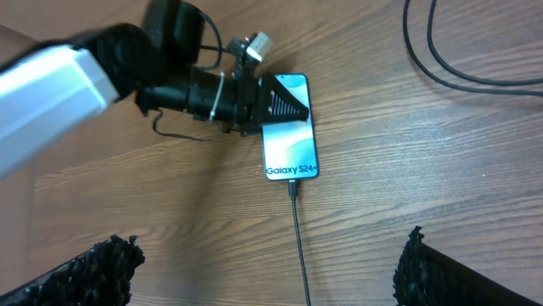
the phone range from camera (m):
0.397
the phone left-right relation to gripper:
right
